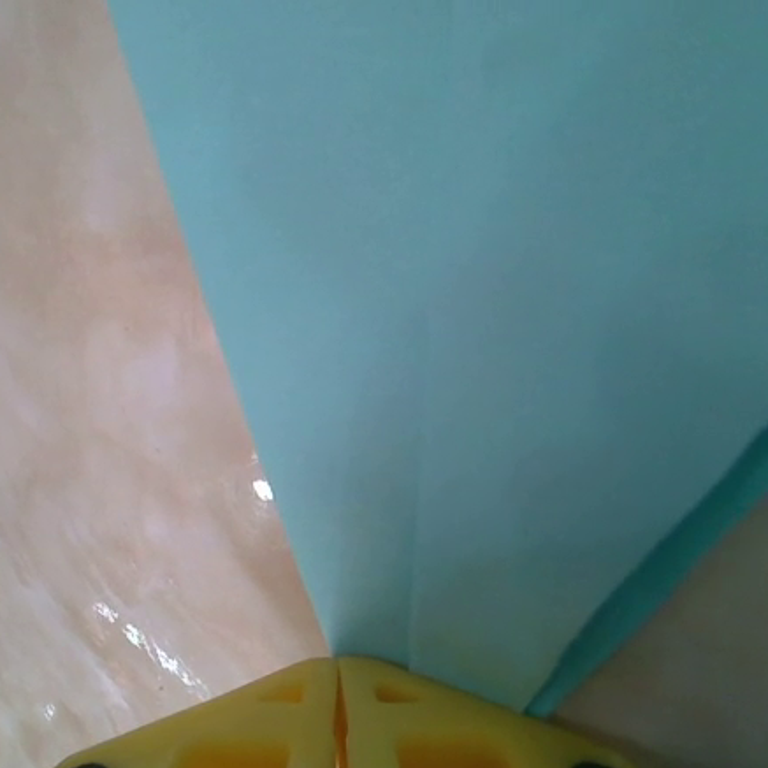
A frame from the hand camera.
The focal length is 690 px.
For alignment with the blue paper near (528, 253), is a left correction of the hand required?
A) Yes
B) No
B
